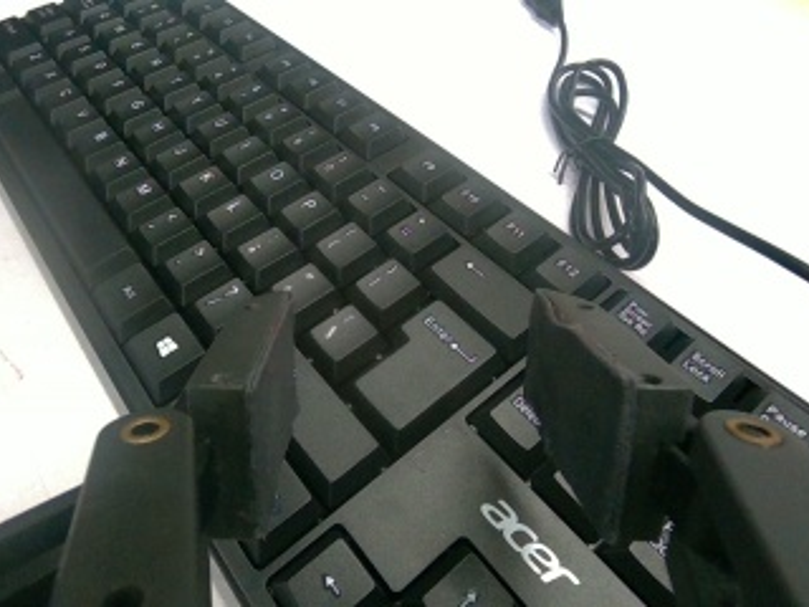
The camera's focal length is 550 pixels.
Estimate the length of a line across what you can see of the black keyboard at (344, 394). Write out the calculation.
True span ≈ 13.0 cm
Opposite edges: (223, 567), (493, 184)
Span in the image = √((493 − 223)² + (567 − 184)²) = 469 px
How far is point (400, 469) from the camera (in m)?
0.125
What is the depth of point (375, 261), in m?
0.160
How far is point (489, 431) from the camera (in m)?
0.129
